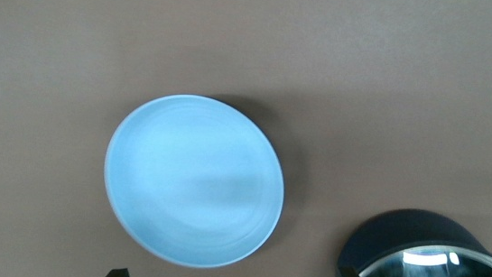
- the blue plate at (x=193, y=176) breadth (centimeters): 19.9
